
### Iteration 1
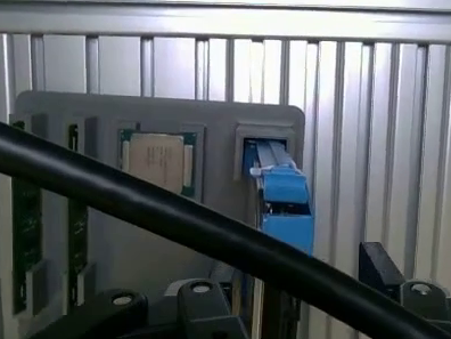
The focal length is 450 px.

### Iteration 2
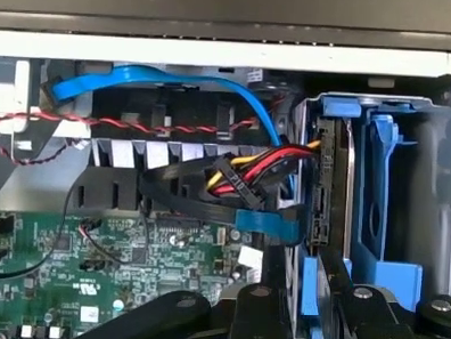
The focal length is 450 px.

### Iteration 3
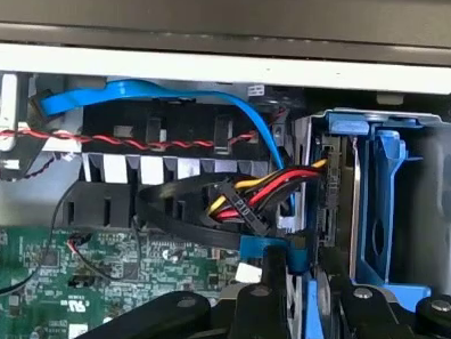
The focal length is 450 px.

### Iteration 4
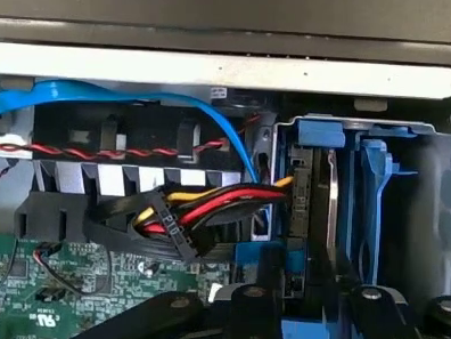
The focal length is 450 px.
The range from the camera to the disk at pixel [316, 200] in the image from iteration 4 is 17 centimetres.
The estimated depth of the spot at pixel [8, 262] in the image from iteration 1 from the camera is 36 centimetres.
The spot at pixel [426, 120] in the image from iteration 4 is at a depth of 16 centimetres.
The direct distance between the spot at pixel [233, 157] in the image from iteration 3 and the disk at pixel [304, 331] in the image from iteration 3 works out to 10 centimetres.
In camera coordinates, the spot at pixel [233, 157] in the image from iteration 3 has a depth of 25 centimetres.
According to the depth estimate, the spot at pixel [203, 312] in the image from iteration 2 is 10 centimetres from the camera.
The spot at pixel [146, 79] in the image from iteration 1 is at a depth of 33 centimetres.
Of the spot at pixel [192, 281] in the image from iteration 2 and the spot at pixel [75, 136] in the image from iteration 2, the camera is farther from the spot at pixel [192, 281] in the image from iteration 2.
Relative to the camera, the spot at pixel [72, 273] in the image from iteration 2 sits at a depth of 36 centimetres.
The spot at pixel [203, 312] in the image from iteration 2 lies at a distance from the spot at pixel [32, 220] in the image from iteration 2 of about 30 centimetres.
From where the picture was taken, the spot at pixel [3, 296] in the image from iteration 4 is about 33 centimetres away.
